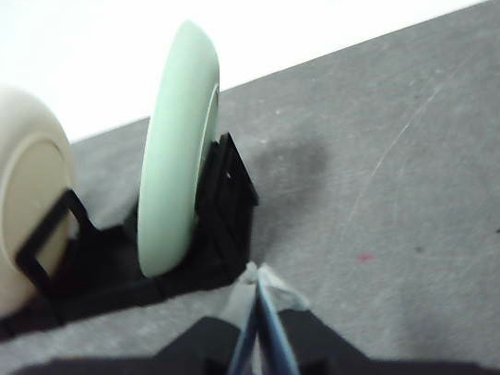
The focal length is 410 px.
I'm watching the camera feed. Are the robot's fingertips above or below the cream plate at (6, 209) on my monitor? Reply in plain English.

The robot's fingertips appear below the cream plate at (6, 209) in the photo.

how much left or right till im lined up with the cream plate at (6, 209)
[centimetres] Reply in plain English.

That's 19.2 centimetres left.

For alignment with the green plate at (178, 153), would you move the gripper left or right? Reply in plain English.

Hmm, left.

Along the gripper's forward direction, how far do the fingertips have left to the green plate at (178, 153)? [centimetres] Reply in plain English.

About 13.6 centimetres along the axis.

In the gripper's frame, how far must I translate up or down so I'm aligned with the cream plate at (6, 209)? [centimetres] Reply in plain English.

It's 5.1 centimetres down in the gripper's frame.

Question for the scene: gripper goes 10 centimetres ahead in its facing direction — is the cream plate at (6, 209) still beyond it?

yes

